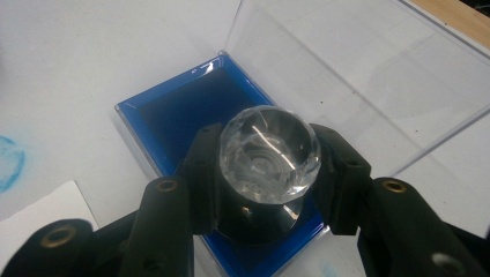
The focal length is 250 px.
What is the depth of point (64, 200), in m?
0.143
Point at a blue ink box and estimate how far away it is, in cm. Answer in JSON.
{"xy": [197, 100], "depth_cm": 16.6}
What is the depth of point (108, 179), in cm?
15.1
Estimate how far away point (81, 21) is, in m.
0.212
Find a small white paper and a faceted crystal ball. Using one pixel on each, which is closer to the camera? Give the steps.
Small white paper: pixel (61, 204), depth ≈ 14.1 cm
Faceted crystal ball: pixel (269, 151), depth ≈ 8.6 cm
Compare the depths: 8.6 < 14.1
Answer: faceted crystal ball
